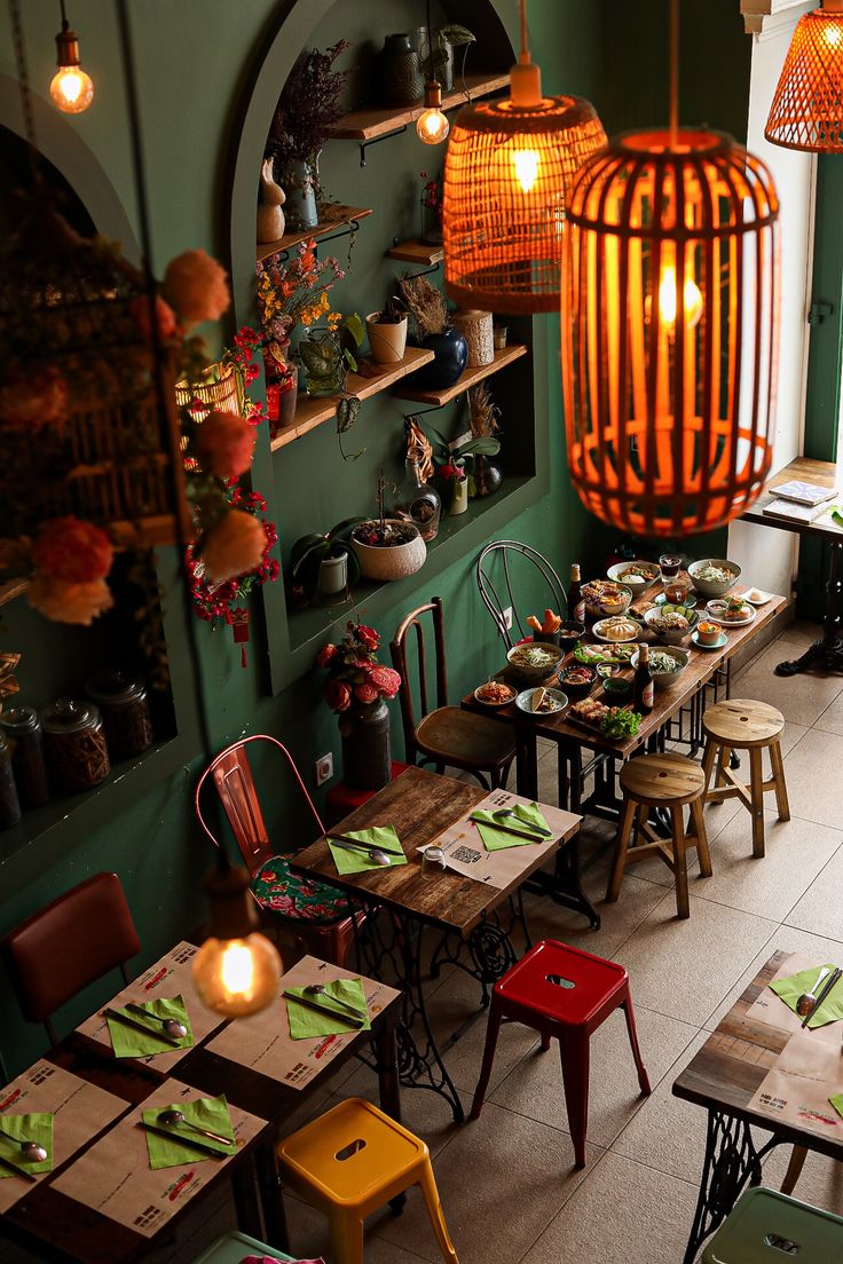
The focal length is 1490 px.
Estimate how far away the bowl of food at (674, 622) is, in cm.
660.5
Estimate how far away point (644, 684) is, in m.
6.094
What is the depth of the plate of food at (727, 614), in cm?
672.7
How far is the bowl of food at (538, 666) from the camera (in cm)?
639.8
